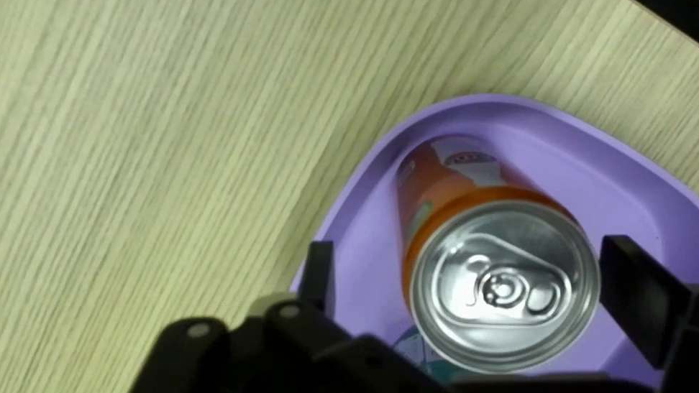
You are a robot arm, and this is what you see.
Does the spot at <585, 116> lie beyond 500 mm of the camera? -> nope
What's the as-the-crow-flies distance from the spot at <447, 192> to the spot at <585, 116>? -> 118 mm
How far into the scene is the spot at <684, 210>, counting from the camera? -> 227 mm
